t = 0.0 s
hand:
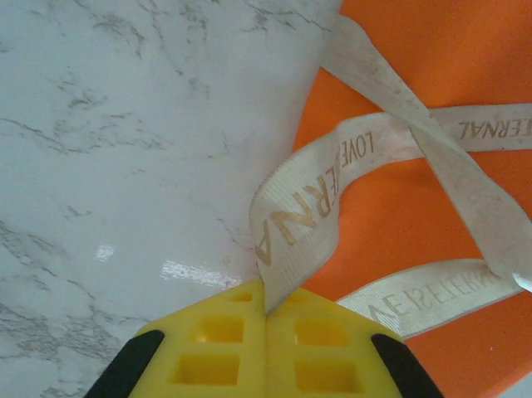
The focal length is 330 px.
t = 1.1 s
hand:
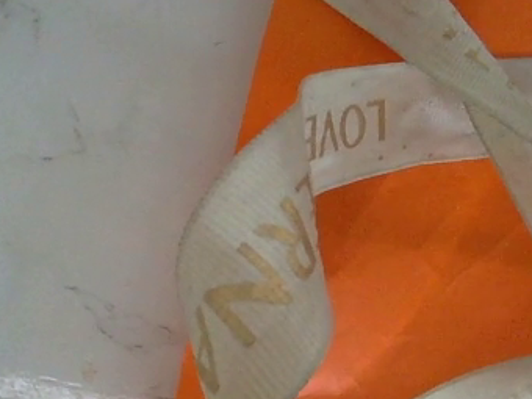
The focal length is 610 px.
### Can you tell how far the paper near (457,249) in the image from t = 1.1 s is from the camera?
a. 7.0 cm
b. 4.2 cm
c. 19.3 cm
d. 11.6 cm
c. 19.3 cm

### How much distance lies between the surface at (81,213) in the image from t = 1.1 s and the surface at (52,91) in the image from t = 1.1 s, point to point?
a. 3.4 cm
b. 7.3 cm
a. 3.4 cm

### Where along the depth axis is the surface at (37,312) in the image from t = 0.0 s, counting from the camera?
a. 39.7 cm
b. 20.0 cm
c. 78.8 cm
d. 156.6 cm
b. 20.0 cm

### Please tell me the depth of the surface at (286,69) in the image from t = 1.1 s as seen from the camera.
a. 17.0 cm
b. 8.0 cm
a. 17.0 cm

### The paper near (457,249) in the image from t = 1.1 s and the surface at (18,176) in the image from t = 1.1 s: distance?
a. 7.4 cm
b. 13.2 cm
b. 13.2 cm

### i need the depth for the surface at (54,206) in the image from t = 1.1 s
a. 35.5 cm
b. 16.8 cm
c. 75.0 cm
b. 16.8 cm

